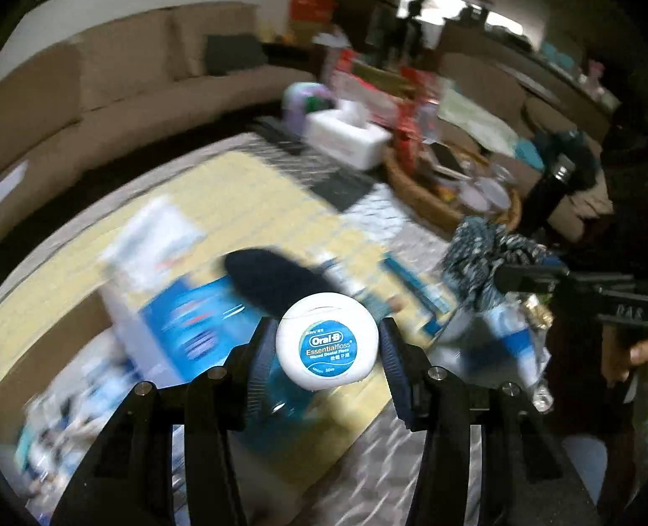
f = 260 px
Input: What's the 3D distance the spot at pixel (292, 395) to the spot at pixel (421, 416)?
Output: Looks like 19.3 cm.
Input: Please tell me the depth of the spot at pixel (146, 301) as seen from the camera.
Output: Depth: 28.3 cm.
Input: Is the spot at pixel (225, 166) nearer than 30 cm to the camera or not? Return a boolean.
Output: false
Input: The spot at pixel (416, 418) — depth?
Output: That's 6.9 cm.
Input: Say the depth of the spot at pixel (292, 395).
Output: Its depth is about 23.2 cm.
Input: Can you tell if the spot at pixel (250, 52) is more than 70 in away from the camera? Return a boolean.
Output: false
